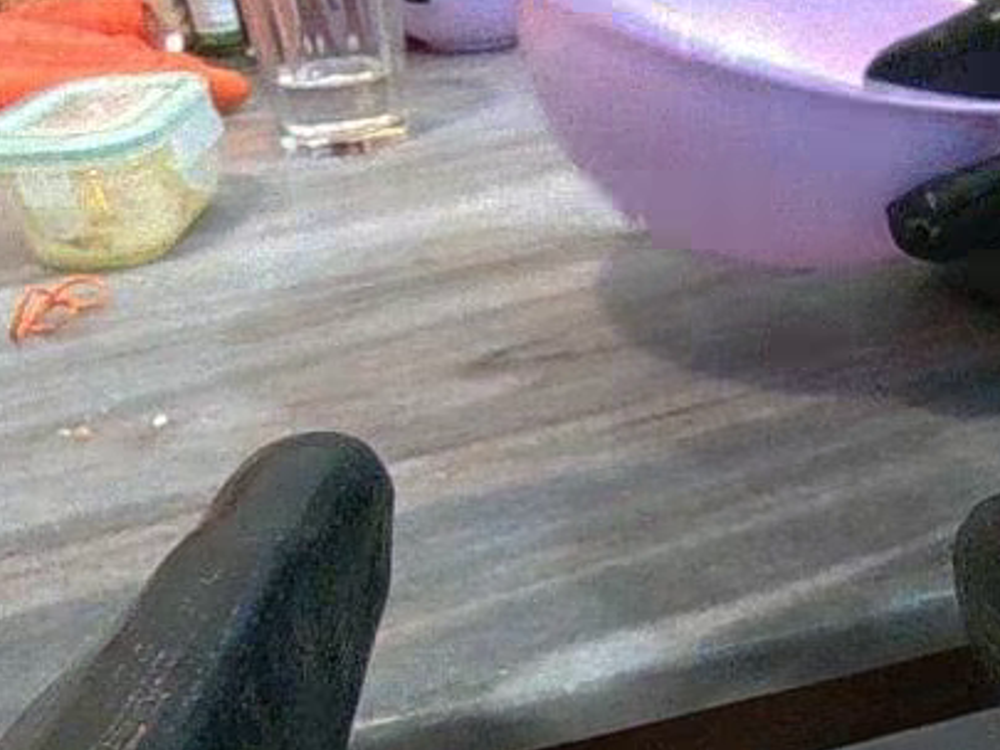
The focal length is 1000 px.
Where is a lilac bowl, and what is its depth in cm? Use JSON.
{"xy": [697, 45], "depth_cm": 19.9}
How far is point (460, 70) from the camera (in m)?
0.560
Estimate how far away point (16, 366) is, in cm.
28.6
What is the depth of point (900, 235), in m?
0.216
